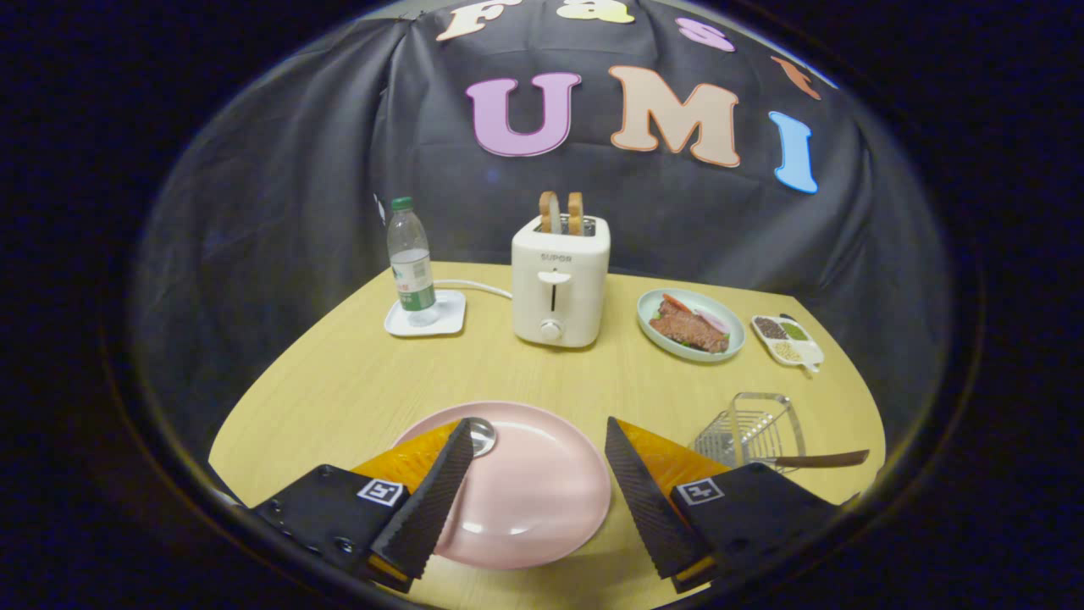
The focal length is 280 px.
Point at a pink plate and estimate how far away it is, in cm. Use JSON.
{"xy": [532, 501], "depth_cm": 20.0}
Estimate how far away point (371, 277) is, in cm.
77.2
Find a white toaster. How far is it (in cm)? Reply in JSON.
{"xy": [559, 259], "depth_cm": 32.3}
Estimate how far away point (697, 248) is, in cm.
63.4
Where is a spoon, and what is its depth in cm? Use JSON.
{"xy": [483, 435], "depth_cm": 25.6}
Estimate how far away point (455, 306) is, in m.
0.49
